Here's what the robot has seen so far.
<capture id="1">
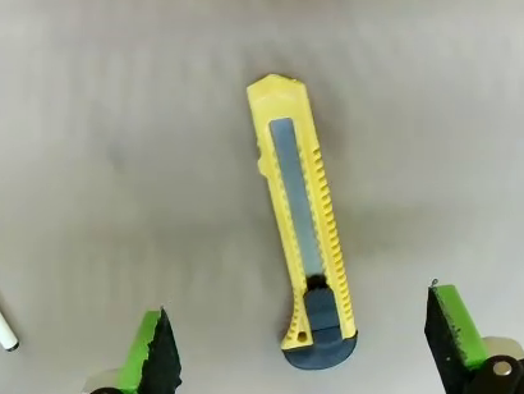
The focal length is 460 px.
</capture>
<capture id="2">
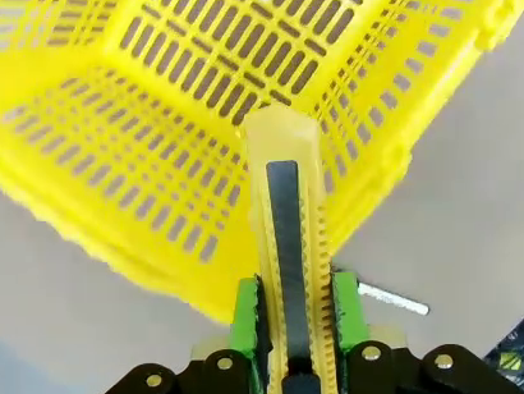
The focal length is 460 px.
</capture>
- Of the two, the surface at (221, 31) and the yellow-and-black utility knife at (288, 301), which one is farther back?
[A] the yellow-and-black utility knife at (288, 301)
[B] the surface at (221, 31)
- [B] the surface at (221, 31)
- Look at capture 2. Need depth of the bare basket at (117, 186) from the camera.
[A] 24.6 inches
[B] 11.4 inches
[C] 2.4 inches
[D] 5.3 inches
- [B] 11.4 inches
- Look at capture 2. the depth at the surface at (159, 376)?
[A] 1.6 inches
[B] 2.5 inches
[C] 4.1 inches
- [C] 4.1 inches
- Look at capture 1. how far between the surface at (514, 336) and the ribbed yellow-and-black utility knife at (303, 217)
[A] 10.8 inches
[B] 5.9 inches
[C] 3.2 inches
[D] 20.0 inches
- [B] 5.9 inches
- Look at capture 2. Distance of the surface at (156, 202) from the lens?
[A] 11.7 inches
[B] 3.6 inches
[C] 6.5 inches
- [A] 11.7 inches
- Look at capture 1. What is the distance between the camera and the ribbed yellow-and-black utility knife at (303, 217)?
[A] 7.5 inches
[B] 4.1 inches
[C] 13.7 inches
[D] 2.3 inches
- [A] 7.5 inches
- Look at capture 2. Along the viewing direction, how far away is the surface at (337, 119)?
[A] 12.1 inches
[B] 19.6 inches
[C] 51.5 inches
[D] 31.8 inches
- [A] 12.1 inches
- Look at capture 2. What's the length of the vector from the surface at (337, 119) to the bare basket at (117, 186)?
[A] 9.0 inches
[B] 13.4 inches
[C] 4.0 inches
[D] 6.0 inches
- [D] 6.0 inches
